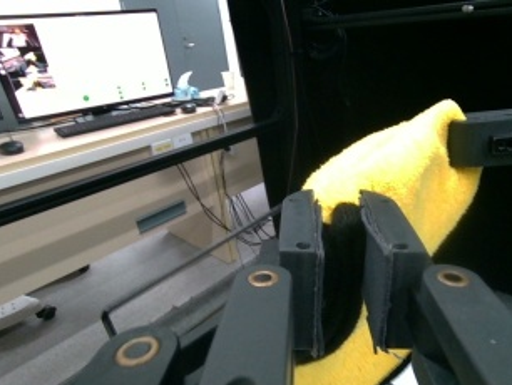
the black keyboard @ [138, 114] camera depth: 150 cm.
